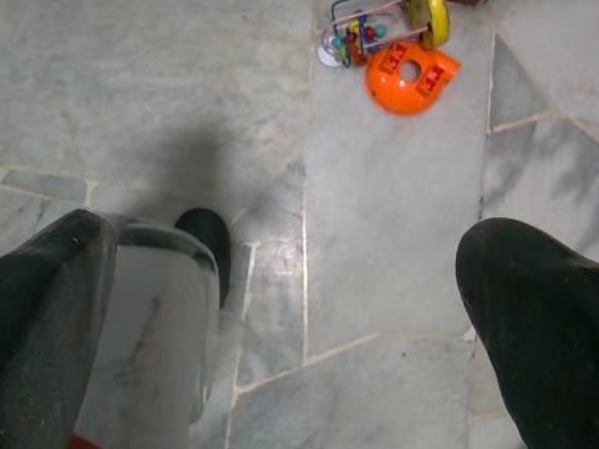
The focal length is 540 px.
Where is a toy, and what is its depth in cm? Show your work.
Pixel: (361, 33)
Edges: (322, 32), (444, 2)
Size in the image = sqrt((444 - 322)^2 + (32 - 2)^2) = 126 px
Physical size: about 14.1 cm
Depth = focal length * physical size / size in the image = 540 * 14.1 / 126 = 60.4 cm
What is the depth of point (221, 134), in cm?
63.6
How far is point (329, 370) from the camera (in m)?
0.632
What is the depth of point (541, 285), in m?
0.075
